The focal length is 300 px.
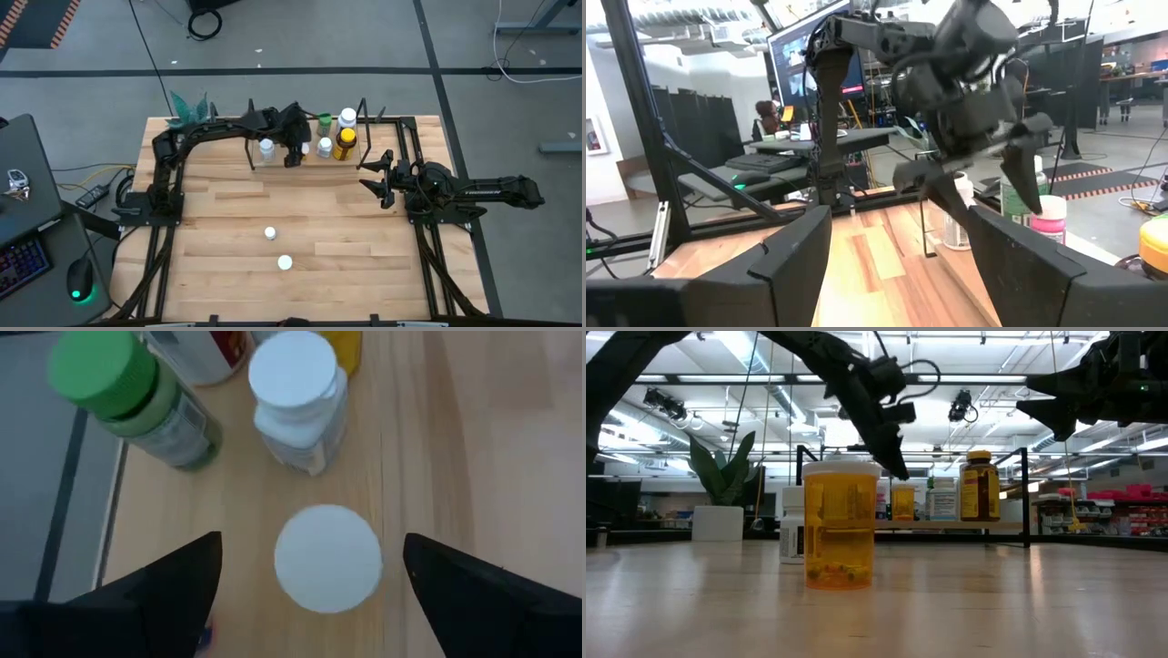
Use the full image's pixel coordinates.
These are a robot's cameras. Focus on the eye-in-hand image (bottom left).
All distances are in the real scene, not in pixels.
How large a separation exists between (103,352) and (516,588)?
6.79 inches

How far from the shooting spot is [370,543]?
0.121 m

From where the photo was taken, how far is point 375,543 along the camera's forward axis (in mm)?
120

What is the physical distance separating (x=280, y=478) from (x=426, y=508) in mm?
115

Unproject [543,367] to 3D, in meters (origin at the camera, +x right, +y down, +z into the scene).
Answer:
(0.202, -0.105, 0.235)

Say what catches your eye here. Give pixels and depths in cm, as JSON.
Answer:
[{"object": "white-capped bottle", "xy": [328, 556], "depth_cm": 12.2}]

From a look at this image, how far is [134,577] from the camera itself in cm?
6.9

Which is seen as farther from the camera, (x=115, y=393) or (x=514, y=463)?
(x=514, y=463)

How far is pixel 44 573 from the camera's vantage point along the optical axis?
43.81 inches

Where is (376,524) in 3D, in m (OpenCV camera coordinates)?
(0.053, 0.017, 0.188)

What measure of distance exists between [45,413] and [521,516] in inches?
68.18

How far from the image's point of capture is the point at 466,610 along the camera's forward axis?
7.6cm

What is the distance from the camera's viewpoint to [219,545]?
0.099 metres

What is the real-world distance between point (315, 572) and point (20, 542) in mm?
1536

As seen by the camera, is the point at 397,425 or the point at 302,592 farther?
the point at 397,425

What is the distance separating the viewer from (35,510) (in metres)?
1.199

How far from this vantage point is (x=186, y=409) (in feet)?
0.553

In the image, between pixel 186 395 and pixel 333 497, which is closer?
pixel 186 395
